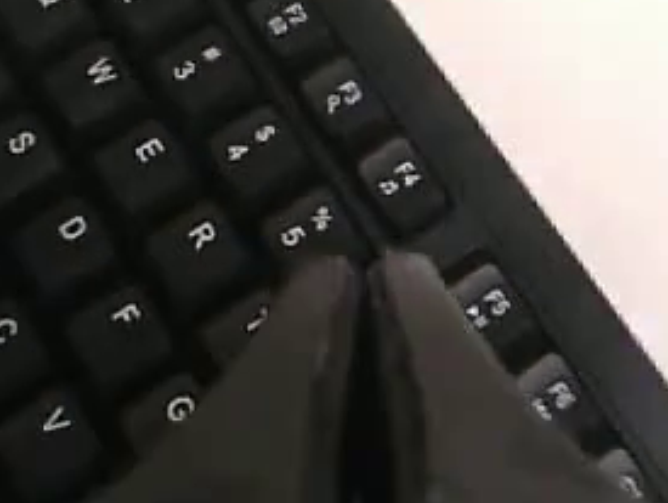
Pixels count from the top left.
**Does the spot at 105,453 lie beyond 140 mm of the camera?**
yep

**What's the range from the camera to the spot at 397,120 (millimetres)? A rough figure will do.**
225 mm

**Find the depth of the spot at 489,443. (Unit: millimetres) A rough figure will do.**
83 mm

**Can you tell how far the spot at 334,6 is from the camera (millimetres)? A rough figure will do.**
229 mm

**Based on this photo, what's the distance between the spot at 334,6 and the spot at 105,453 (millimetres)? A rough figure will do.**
91 mm

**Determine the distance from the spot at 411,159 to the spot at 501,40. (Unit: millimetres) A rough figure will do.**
40 mm

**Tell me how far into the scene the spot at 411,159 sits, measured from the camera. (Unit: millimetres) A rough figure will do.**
222 mm

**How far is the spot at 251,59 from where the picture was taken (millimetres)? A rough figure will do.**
227 mm

